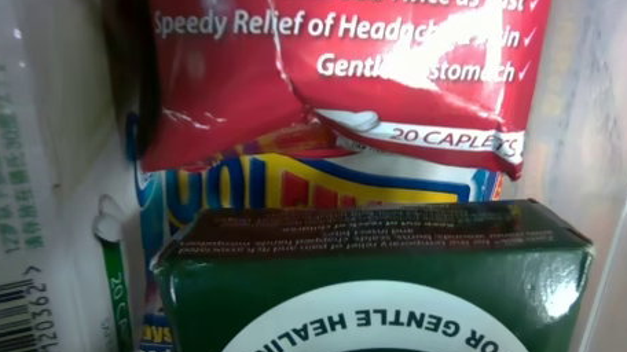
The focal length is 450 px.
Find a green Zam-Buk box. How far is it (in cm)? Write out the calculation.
Location: (374, 329)
Edges: (176, 340), (568, 340)
Size in the image = 568 - 176 = 392 px
Actual size ≈ 5.9 cm
Distance from the camera = focal length * actual size / size in the image = 450 * 5.9 / 392 = 6.8 cm
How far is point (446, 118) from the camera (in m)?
0.072
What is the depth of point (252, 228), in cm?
7.2
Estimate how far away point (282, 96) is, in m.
0.068
